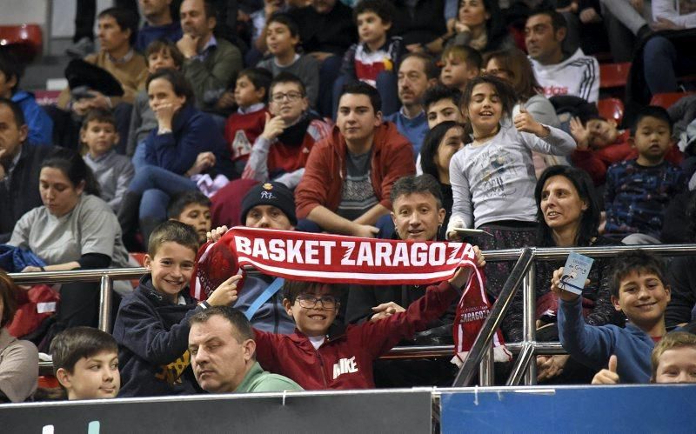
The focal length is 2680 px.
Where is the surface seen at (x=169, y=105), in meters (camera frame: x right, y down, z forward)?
(-1.24, -0.77, 18.53)

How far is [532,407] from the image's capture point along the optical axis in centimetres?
936

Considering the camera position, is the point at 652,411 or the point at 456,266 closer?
the point at 652,411

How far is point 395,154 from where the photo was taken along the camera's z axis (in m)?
16.2

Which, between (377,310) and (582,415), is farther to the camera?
(377,310)

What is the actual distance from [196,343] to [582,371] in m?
2.12

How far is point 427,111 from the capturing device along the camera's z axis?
1705 centimetres

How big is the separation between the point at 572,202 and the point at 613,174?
2.81 meters

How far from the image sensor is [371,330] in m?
11.8

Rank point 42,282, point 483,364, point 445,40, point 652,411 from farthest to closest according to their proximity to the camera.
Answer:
point 445,40 > point 42,282 > point 483,364 > point 652,411

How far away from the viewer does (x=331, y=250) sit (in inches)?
476

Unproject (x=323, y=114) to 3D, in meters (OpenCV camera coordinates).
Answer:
(-0.19, -0.79, 20.48)

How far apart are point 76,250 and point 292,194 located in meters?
1.63

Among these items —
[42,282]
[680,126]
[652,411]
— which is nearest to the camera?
[652,411]

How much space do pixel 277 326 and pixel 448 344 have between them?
117 cm

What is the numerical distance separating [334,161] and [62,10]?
10.4 meters

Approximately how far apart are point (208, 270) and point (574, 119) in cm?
502

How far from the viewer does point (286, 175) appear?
17.7 meters

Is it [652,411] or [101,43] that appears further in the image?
[101,43]

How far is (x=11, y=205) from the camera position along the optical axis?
17.6 meters

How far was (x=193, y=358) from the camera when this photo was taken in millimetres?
10930

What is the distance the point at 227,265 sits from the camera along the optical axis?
12328 mm

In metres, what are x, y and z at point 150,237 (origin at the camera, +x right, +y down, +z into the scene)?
(-0.95, 0.10, 12.93)
